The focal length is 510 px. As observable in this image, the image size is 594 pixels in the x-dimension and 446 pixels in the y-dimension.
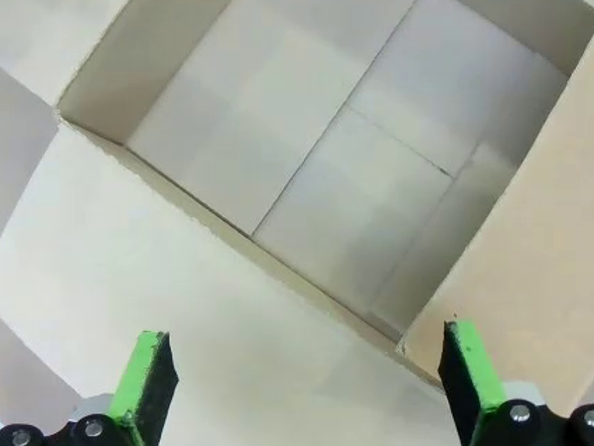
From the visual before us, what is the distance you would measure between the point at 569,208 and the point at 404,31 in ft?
0.681

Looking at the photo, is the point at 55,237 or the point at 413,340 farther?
the point at 55,237

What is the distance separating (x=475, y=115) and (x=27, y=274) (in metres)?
0.339

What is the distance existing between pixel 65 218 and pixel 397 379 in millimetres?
223

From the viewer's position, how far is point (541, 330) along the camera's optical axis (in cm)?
23.1

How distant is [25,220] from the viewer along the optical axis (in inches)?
12.12

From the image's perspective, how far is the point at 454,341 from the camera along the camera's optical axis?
14.2 cm

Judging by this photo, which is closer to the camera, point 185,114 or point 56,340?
point 56,340

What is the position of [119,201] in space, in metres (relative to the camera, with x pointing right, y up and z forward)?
(-0.107, 0.012, 0.292)

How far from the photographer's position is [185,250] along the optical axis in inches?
11.15

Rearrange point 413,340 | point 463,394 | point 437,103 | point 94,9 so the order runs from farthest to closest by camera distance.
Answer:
point 437,103
point 94,9
point 413,340
point 463,394

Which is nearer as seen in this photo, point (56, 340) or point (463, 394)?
point (463, 394)

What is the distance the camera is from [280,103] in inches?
14.90

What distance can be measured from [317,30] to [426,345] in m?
0.261

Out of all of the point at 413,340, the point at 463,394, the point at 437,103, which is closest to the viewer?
the point at 463,394

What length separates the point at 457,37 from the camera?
363 mm

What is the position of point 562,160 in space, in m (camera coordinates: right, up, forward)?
(0.130, 0.029, 0.223)

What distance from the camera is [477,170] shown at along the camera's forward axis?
14.02 inches

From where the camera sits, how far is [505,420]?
103mm

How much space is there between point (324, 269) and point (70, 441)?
275 mm

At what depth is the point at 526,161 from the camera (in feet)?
0.731

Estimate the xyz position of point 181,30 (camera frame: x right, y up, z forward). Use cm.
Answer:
(-8.8, 14.6, 36.0)

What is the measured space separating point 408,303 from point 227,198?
0.155 m
